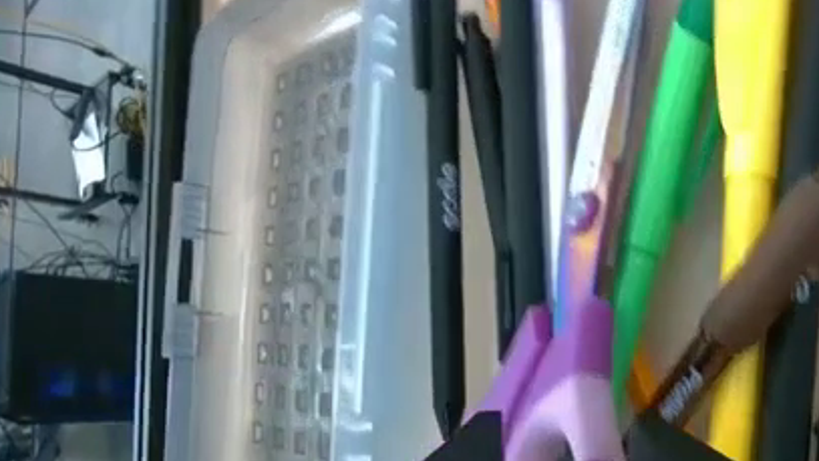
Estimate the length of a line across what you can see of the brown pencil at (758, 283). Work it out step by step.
Physical size ≈ 1.2 cm
Opposite edges: (738, 269), (788, 305)
Apparent size = √((788 − 738)² + (305 − 269)²) = 62 px
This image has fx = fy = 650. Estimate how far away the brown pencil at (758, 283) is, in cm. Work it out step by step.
Distance from the camera = focal length × physical size / apparent size = 650 × 1.2 / 62 = 12.6 cm
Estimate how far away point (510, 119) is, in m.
0.161
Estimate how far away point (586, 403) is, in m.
0.119
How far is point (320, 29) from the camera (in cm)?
26.0
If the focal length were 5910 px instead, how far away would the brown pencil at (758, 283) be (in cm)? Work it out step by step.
Distance from the camera = focal length × physical size / apparent size = 5910 × 1.2 / 62 = 114.4 cm
